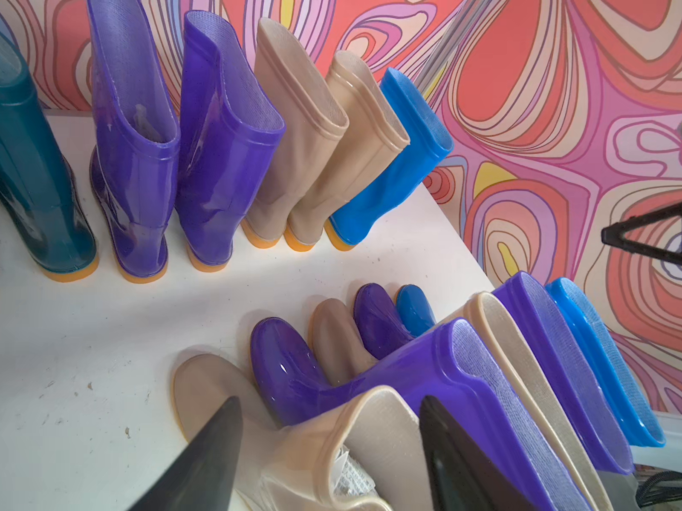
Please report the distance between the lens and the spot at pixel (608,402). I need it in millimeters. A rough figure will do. around 290 mm
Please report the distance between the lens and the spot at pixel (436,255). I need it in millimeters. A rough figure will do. around 715 mm
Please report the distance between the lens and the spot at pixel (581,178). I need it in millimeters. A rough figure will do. around 616 mm
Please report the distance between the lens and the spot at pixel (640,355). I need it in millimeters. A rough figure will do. around 608 mm
